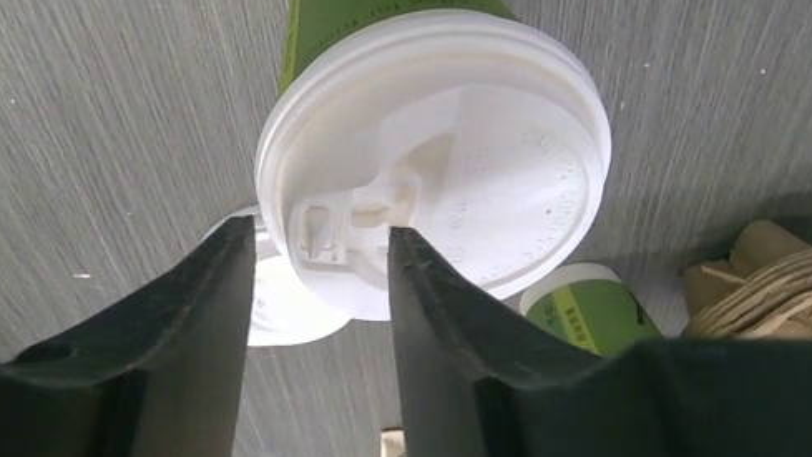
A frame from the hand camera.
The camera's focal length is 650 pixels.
Q1. How far must I translate sideways so my jaws align with the green paper cup at pixel <582, 301>? (Unit: cm)
A1. right: 13.7 cm

Q2. Is the gripper going to be short of the green paper cup at pixel <582, 301> even after moving 20 cm in the direction it points?
A2. no

Q3. How much lateral travel brings the tool tip in line with the brown cup carrier? (Unit: cm)
A3. right: 22.0 cm

Q4. In the direction the gripper is pointing, how far off is the brown cup carrier? (Unit: cm)
A4. 7.1 cm

